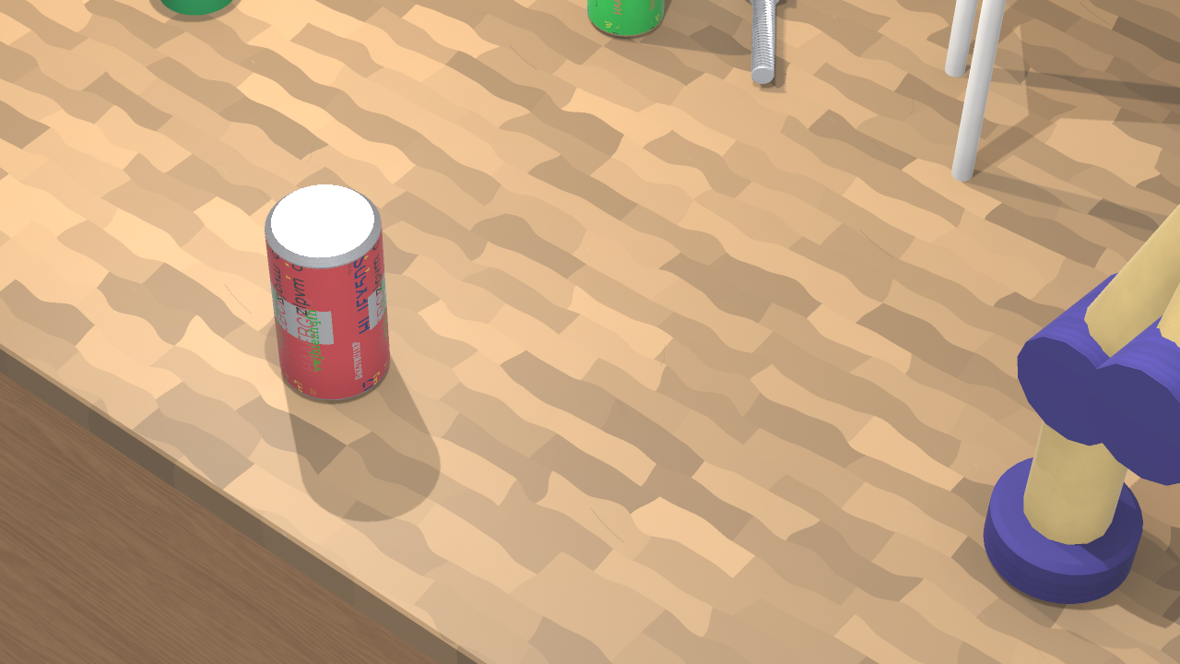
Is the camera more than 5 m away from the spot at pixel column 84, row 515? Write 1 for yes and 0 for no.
0
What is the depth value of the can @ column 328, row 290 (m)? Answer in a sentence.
Its depth is about 1.35 m.
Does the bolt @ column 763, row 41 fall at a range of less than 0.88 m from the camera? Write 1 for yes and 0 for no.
0
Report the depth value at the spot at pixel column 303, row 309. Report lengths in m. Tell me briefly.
1.36 m.
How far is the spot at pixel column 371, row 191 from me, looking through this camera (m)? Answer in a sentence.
The camera is 1.54 m from the spot at pixel column 371, row 191.
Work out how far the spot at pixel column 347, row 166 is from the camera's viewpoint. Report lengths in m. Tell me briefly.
1.56 m or so.
